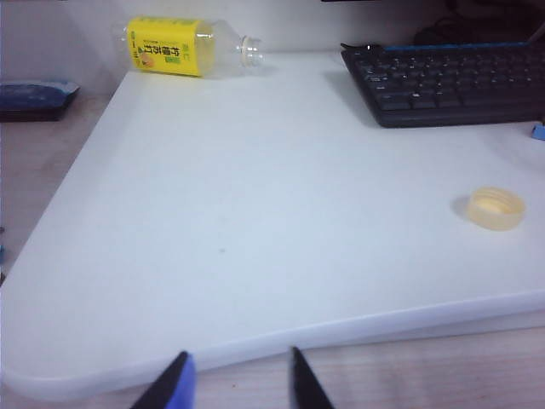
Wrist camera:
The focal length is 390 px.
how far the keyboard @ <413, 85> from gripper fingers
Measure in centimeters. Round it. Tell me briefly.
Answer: Distance from the fingertips to the keyboard @ <413, 85>: 36 cm.
